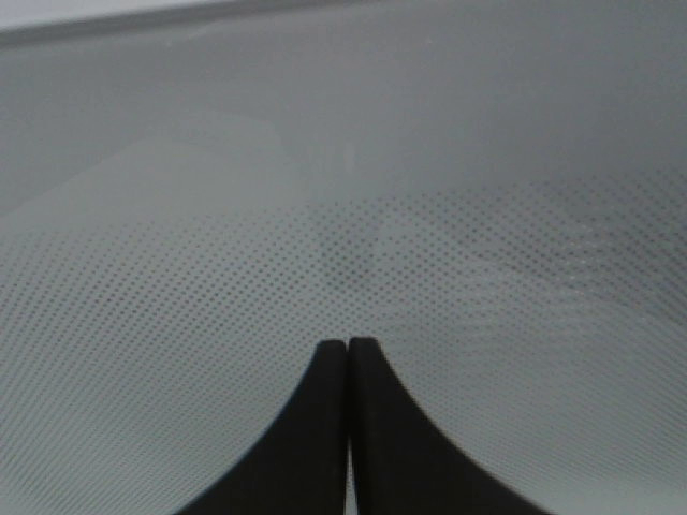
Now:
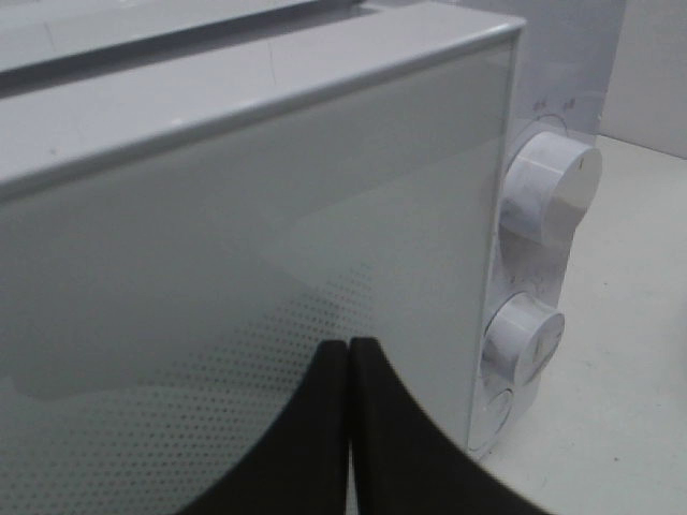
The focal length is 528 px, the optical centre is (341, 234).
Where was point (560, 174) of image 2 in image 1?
out of view
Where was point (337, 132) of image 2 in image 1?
out of view
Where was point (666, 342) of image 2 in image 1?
out of view
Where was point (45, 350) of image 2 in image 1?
out of view
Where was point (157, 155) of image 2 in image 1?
out of view
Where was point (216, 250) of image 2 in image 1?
out of view
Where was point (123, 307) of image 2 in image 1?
out of view
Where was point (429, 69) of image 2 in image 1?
out of view
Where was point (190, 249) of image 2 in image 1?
out of view
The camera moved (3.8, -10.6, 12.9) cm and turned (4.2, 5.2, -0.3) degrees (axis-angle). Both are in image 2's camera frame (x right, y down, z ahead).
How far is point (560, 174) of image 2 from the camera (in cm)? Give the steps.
Match in image 1: out of view, so can't triangulate
Depth by eye ≈ 17.9 cm
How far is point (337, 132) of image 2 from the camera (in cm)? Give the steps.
Match in image 1: out of view, so can't triangulate
Depth by eye ≈ 10.2 cm
